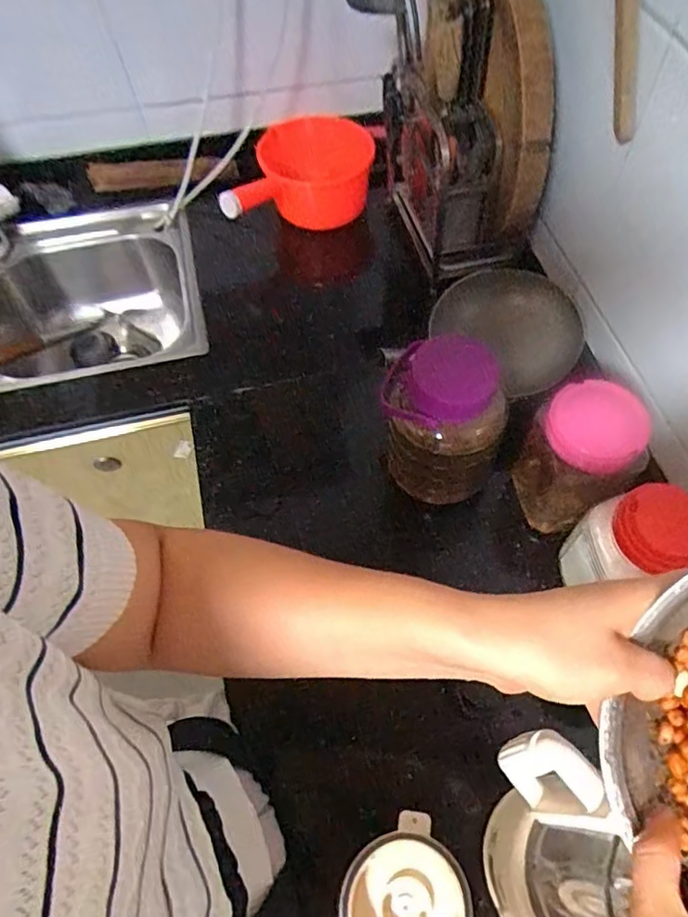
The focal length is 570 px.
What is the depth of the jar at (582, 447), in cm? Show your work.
Opposite edges: (571, 382), (571, 528)
Physical size ≈ 17.3 cm
Size in pixels = 528 - 382 = 146 px
Distance from the camera = focal length · physical size / size in pixels = 570 · 17.3 / 146 = 67.5 cm
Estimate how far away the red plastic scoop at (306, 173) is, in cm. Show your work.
Opposite edges: (218, 197), (367, 196)
Physical size ≈ 26.3 cm
Size in pixels = √((367 - 218)² + (197 - 196)²) = 149 px
Distance from the camera = focal length · physical size / size in pixels = 570 · 26.3 / 149 = 100.6 cm
